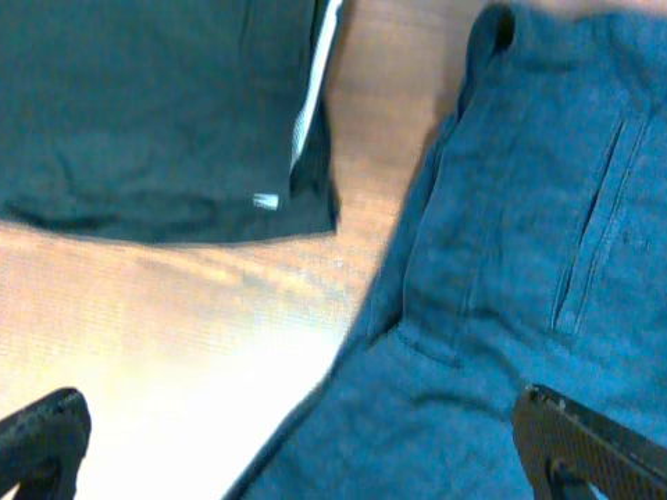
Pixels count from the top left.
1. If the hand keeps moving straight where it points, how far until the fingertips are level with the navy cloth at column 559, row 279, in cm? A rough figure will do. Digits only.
18
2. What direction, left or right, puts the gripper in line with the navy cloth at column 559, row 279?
right
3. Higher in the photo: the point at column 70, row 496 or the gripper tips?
the gripper tips
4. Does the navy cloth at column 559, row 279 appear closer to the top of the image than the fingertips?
yes
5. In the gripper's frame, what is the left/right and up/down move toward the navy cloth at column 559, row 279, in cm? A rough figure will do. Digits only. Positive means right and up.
[16, -7]
